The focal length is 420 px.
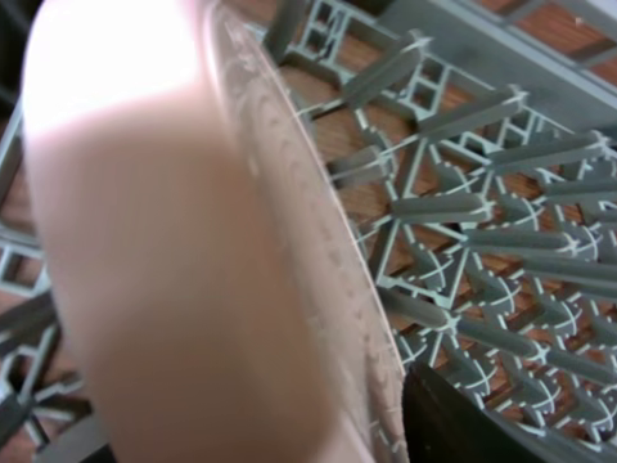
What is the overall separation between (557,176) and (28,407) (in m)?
0.33

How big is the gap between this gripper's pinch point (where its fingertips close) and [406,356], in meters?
0.17

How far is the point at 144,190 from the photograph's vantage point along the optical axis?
6.0cm

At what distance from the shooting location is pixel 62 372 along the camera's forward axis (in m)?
0.21

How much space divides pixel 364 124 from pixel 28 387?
0.725 feet

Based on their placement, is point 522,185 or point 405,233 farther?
point 522,185

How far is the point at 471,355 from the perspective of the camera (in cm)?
26.0

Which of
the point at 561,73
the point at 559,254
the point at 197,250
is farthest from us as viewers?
the point at 559,254

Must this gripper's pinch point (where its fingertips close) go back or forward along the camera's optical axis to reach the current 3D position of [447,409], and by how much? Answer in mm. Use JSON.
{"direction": "back", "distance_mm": 26}

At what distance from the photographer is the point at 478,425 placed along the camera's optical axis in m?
0.07

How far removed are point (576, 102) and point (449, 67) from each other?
7.8 cm

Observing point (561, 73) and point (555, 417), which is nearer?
point (561, 73)

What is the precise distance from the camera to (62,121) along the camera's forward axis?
0.06 meters

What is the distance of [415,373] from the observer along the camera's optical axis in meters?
0.09

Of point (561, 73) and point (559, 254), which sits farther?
point (559, 254)

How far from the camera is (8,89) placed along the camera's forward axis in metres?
0.19

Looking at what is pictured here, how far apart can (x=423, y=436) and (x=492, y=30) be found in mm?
209

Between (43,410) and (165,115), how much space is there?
21.1 centimetres

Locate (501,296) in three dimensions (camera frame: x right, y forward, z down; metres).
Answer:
(0.117, 0.250, 0.039)

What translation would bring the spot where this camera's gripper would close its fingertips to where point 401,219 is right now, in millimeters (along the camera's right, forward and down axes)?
(54, 149, -42)

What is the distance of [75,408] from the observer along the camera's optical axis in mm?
211

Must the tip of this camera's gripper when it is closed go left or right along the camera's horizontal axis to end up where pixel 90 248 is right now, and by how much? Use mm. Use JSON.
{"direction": "left", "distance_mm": 31}

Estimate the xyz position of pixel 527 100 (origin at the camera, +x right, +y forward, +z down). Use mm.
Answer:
(139, 261, -83)

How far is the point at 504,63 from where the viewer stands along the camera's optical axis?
23.3cm

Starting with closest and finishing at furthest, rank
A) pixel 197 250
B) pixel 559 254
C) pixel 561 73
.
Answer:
pixel 197 250 < pixel 561 73 < pixel 559 254

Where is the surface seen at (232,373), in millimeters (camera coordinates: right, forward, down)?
(-11, 62, 21)

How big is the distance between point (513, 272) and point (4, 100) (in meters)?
0.30
